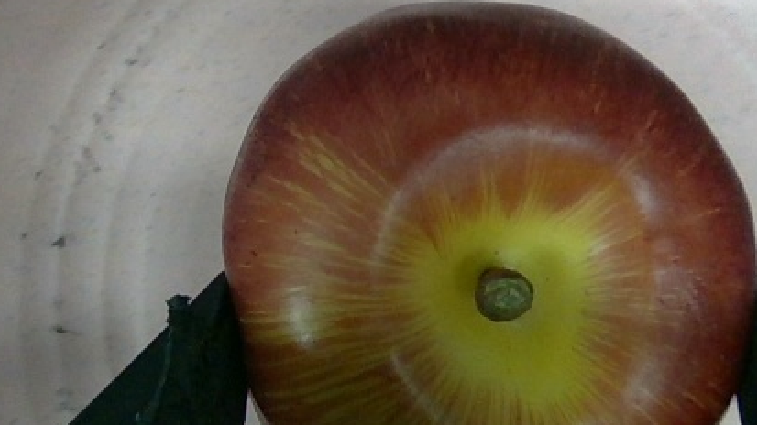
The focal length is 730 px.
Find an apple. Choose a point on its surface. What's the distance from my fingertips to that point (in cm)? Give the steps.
Where the fingertips would meet: pixel (487, 299), depth ≈ 10.2 cm
Apple: pixel (490, 248), depth ≈ 8.9 cm
Ahead = object depth - fingertip depth = 8.9 - 10.2 = -1.3 cm
Right of the fingertips ≈ -0.1 cm
Down from the fingertips ≈ -0.9 cm
Distance = √(ahead² + right² + down²) = √((-1.3)² + (-0.1)² + (-0.9)²) = 1.6 cm
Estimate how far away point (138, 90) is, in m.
0.149
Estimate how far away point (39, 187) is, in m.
0.142
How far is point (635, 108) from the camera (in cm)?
9.0
